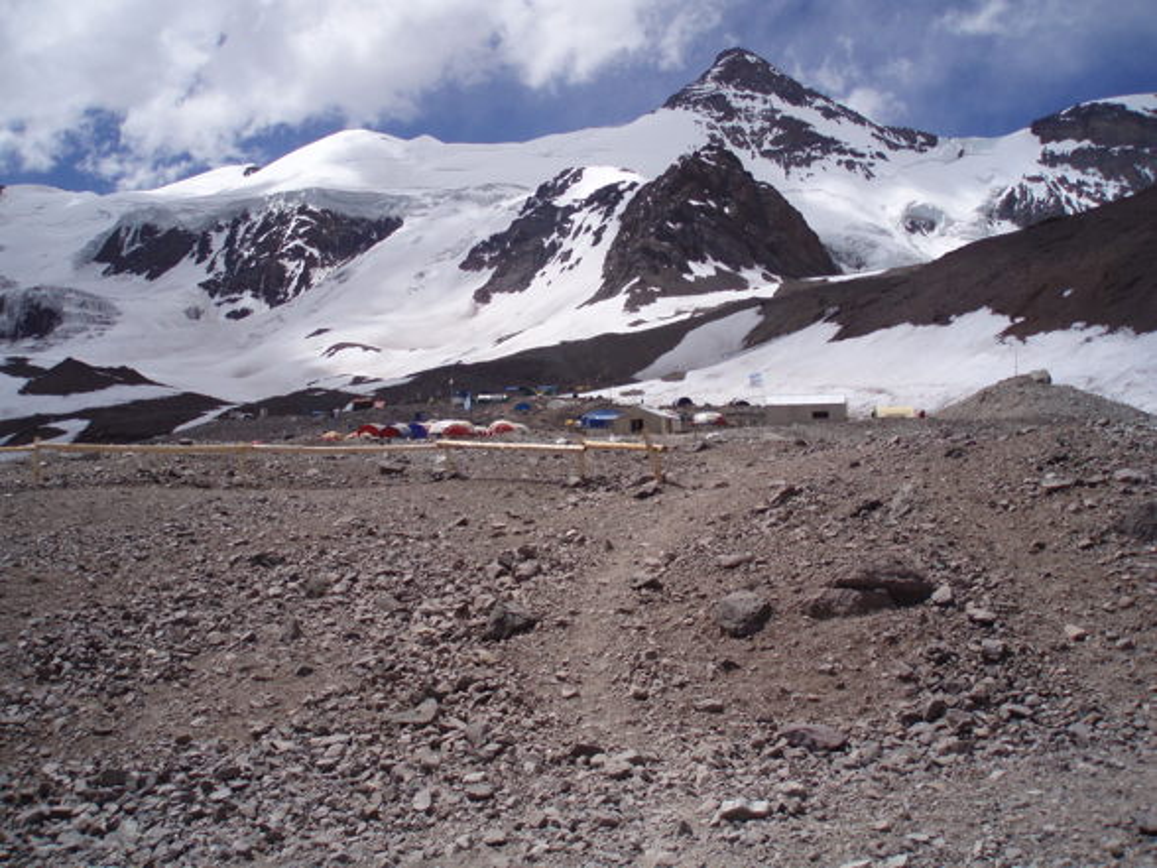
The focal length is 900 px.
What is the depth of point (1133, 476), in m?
8.258
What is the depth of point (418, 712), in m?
6.773
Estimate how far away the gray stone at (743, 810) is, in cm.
535.2
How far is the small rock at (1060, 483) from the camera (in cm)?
844.5
